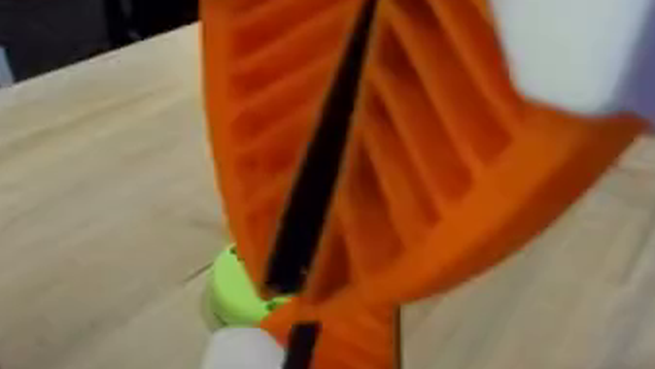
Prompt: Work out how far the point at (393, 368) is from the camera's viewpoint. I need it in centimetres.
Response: 15.6

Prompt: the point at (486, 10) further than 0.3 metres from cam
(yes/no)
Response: No.

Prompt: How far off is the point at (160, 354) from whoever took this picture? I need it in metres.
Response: 0.389

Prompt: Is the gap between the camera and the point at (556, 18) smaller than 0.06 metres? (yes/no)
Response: No.

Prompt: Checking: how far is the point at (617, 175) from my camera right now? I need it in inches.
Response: 22.6

